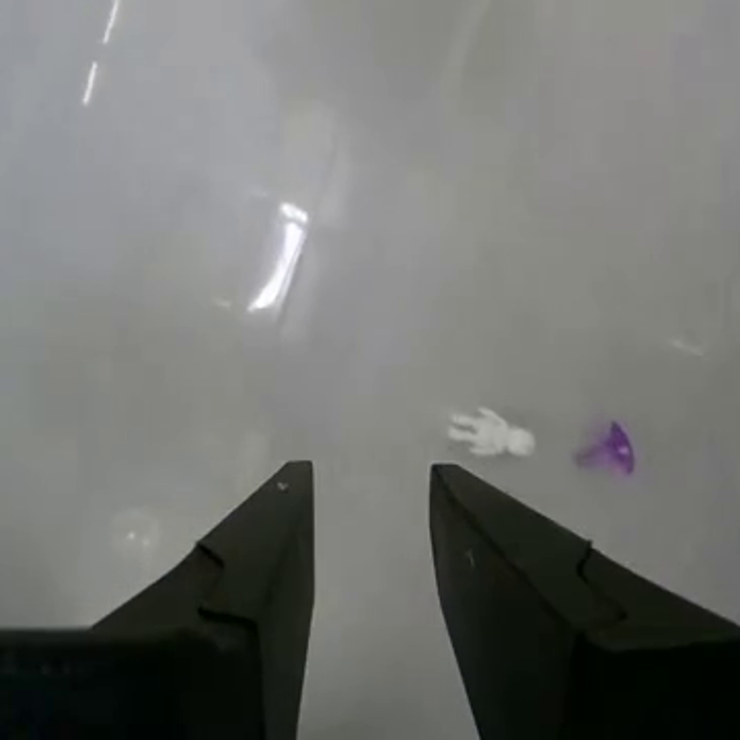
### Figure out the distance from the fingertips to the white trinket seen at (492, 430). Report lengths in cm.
17.7

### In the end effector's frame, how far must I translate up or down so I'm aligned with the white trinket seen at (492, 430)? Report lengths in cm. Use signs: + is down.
5.9

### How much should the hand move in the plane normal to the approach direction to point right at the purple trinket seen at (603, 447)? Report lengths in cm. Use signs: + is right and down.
(11.5, 7.2)

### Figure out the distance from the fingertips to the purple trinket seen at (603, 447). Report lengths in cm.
21.3

